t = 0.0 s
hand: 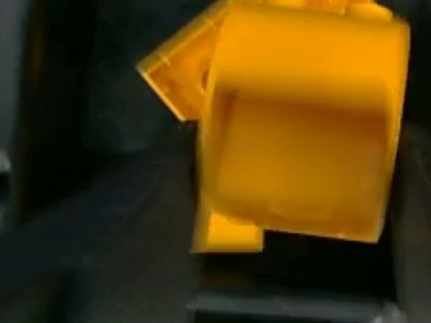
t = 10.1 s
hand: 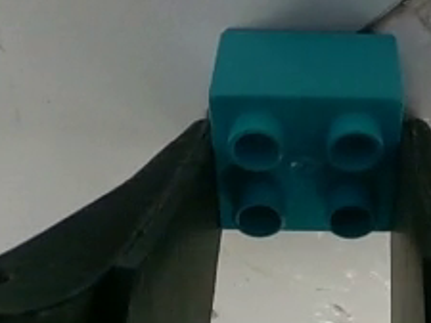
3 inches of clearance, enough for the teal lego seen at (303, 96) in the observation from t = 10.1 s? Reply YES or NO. YES
